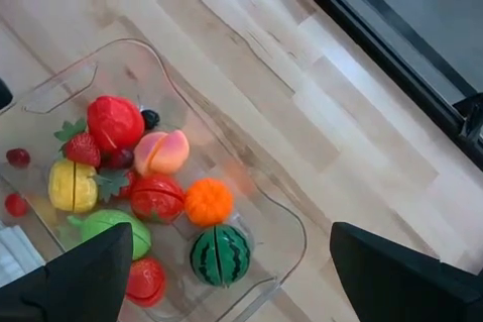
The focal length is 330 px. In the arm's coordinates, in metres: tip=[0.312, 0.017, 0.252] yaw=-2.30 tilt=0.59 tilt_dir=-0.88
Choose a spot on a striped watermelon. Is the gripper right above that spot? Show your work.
Striped watermelon: pixel (220, 255)
Going straight down, the gripper lands at: (200, 250)
Gap right in the image ≈ 0.018 m
Gap up in the image ≈ -0.005 m
Image right, in the arm's axes = (cos(yaw), sin(yaw)) = (cos(-2.30), sin(-2.30)) = (-0.666, -0.746)
Image up, in the arm's axes = (-sin(yaw), cos(yaw)) = (0.746, -0.666)
Move = gap right × image right + gap up × image up = 0.018 × (-0.666, -0.746) + (-0.005) × (0.746, -0.666) = (-0.016, -0.010) m
Target = tip + move = (0.312, 0.017) + (-0.016, -0.010) = (0.296, 0.007) m
Distance to move = √((-0.016)² + (-0.010)²) = 0.019 m
Lined up (within 0.02 m)? 0.019 < 0.02, so yes
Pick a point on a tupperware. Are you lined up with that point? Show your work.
Tupperware: pixel (277, 218)
Going straight down, the gripper lands at: (200, 250)
Gap right in the image ≈ 0.095 m
Gap up in the image ≈ 0.038 m
Image right, in the arm's axes = (cos(yaw), sin(yaw)) = (cos(-2.30), sin(-2.30)) = (-0.666, -0.746)
Image up, in the arm's axes = (-sin(yaw), cos(yaw)) = (0.746, -0.666)
Move = gap right × image right + gap up × image up = 0.095 × (-0.666, -0.746) + 0.038 × (0.746, -0.666) = (-0.035, -0.096) m
Target = tip + move = (0.312, 0.017) + (-0.035, -0.096) = (0.277, -0.079) m
Distance to move = √((-0.035)² + (-0.096)²) = 0.102 m
Lined up (within 0.02 m)? 0.102 ≥ 0.02, so no
